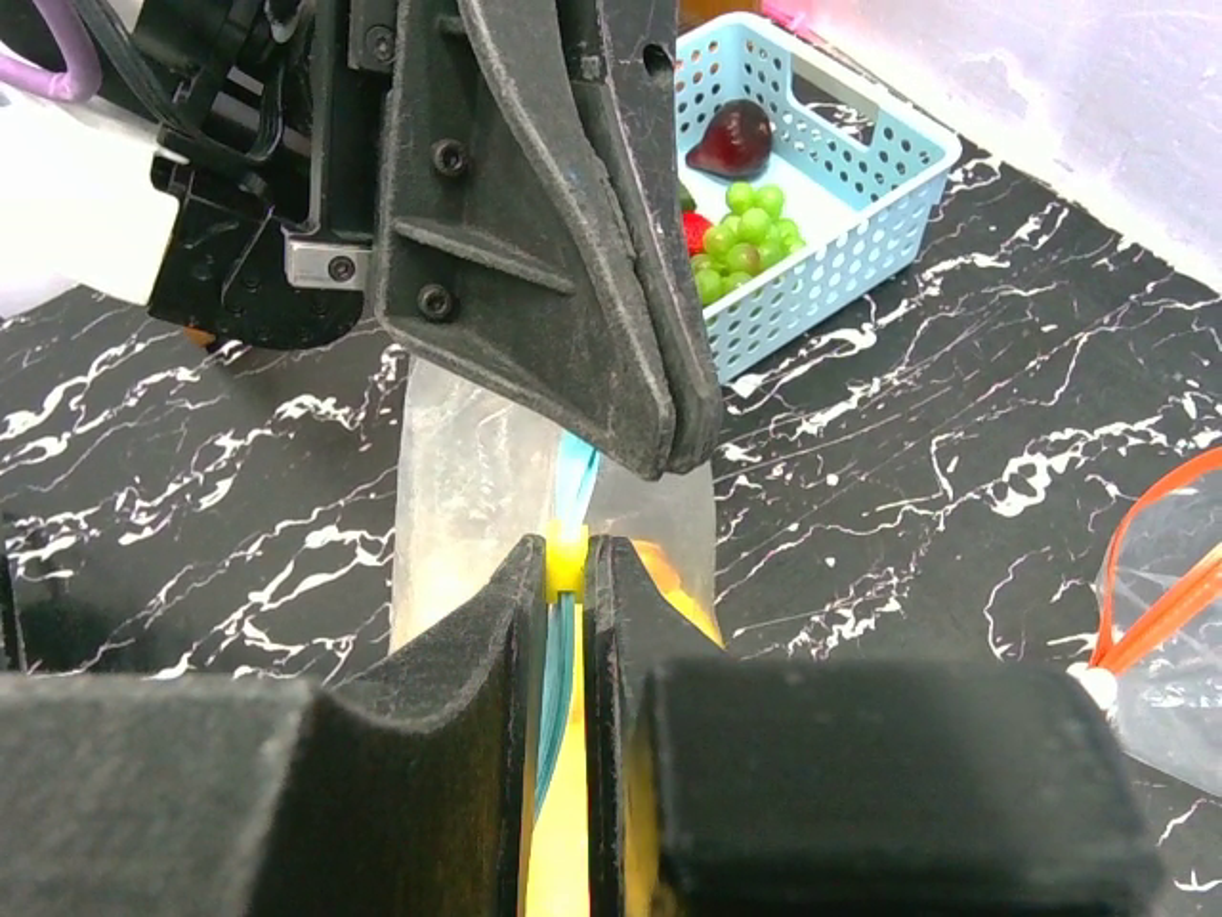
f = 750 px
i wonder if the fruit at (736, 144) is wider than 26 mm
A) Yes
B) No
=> A
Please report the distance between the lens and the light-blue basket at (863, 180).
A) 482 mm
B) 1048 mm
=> A
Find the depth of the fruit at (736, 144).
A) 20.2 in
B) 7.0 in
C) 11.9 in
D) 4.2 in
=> A
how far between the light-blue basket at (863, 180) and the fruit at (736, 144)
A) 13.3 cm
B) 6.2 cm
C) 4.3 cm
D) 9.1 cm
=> D
